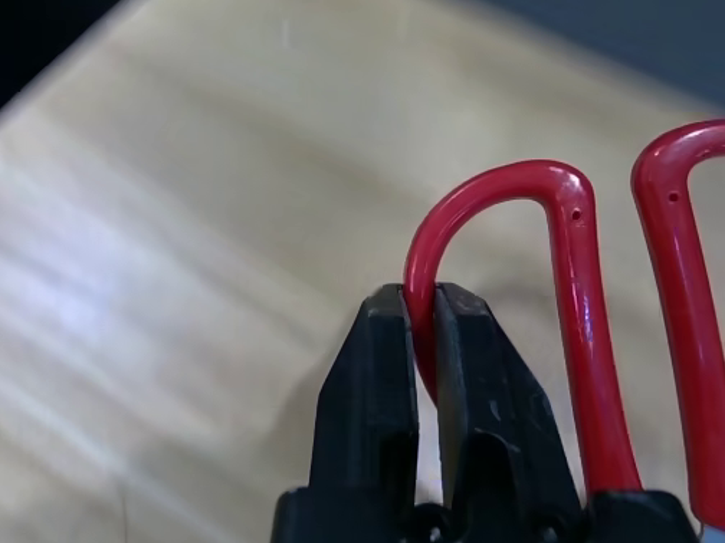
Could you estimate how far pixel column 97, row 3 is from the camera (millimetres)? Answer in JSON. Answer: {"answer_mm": 540}
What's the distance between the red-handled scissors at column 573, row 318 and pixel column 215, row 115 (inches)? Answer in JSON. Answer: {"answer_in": 6.9}
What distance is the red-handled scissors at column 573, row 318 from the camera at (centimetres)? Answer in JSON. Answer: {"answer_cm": 10.9}
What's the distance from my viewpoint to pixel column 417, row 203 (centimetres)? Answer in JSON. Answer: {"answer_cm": 21.7}
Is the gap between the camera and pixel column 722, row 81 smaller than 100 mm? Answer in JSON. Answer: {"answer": false}
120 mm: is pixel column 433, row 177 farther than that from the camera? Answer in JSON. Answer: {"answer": true}
